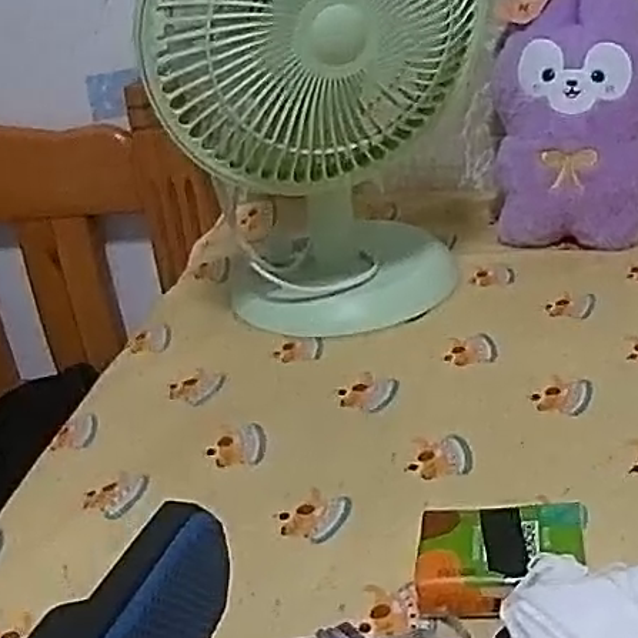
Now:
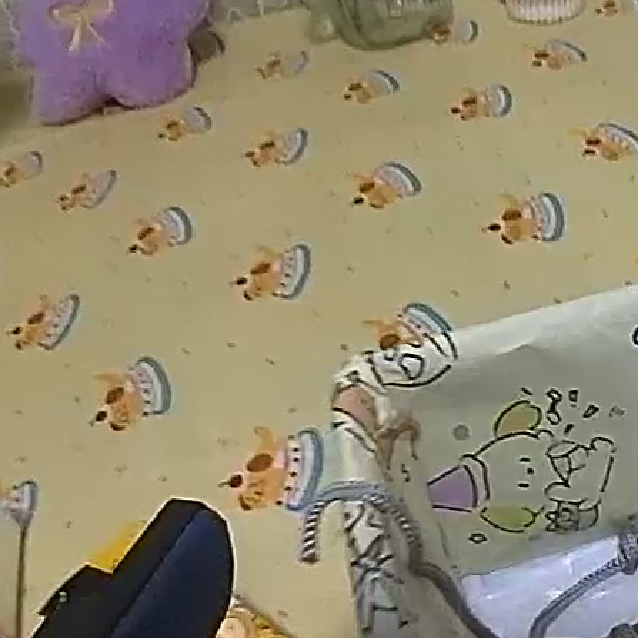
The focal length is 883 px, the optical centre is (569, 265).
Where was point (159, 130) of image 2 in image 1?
[625, 271]
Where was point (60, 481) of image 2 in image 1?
[606, 508]
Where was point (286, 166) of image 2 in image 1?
out of view
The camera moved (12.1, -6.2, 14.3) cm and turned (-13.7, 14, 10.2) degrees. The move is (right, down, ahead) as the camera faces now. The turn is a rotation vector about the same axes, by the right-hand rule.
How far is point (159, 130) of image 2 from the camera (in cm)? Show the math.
Match in image 1: (625, 271)
Lens distortion: too large to triangulate
Depth ≈ 50.4 cm
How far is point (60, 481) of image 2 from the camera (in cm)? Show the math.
Match in image 1: (606, 508)
Lens distortion: too large to triangulate
Depth ≈ 29.1 cm
